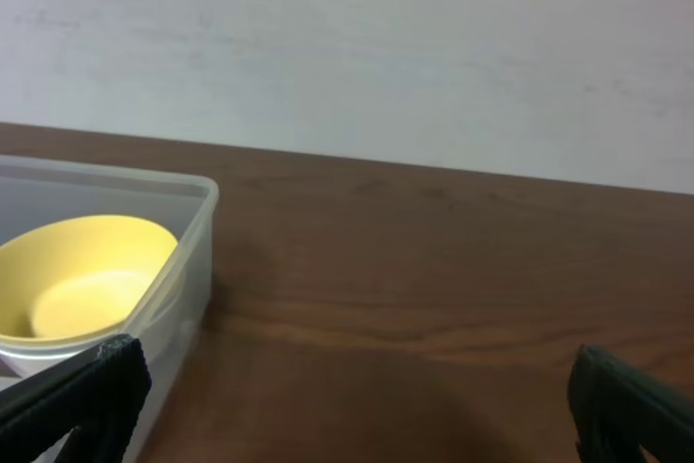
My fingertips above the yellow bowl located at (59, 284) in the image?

No

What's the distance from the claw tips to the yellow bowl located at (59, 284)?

Around 12 in

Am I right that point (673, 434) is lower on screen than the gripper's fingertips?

Yes

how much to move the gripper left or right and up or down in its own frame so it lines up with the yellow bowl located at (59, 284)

Left 8 in, then down 4 in

